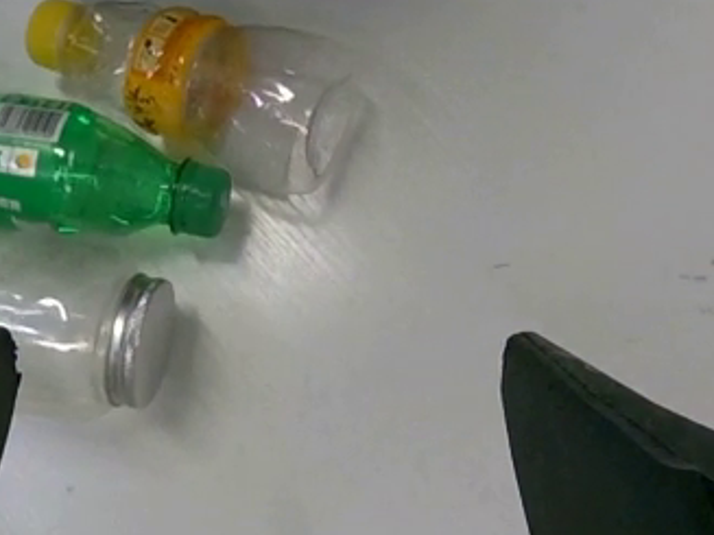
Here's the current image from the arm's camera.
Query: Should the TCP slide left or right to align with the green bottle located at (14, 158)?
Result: left
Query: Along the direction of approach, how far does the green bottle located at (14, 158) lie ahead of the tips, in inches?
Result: ~6.3 in
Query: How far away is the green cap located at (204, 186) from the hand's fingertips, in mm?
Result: ~205 mm
